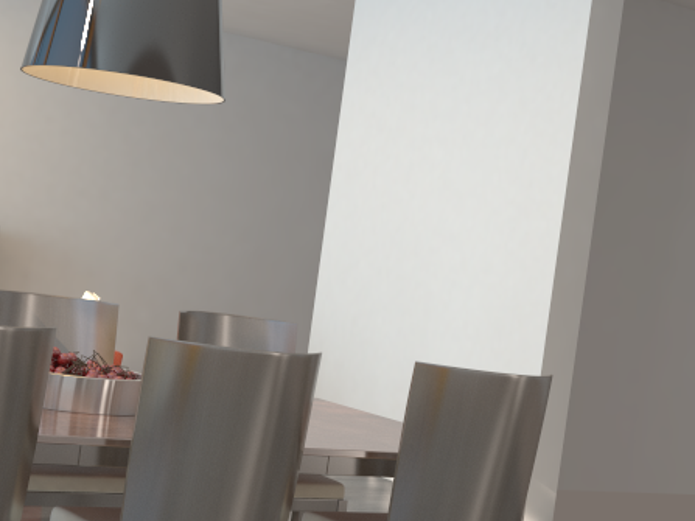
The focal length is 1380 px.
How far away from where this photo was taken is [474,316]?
7563mm

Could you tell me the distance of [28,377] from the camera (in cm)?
294

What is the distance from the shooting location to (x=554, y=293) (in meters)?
7.07

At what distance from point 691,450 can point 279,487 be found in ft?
21.1

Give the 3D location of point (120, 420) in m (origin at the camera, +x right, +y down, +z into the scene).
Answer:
(-0.59, 0.42, 3.57)

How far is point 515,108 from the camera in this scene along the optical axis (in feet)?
24.6

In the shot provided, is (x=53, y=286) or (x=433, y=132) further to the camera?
(x=53, y=286)

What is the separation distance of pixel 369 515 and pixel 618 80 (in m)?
5.25

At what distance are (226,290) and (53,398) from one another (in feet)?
29.3

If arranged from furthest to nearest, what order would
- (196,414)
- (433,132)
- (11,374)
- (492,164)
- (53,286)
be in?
1. (53,286)
2. (433,132)
3. (492,164)
4. (196,414)
5. (11,374)

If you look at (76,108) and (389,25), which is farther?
(76,108)

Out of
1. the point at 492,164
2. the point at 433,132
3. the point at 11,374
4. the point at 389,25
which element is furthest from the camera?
the point at 389,25

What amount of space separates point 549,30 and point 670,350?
2.72m

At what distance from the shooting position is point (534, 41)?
24.4ft

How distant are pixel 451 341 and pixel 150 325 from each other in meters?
5.01

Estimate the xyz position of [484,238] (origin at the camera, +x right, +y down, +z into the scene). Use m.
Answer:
(0.75, -0.12, 7.57)

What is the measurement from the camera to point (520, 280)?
23.9 ft

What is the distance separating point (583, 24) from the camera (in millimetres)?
7108

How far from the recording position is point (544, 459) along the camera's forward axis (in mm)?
7120

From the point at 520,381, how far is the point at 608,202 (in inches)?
206

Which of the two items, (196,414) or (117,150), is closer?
(196,414)

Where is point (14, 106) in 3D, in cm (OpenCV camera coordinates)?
(-273, -126, 1135)

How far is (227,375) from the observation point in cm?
315
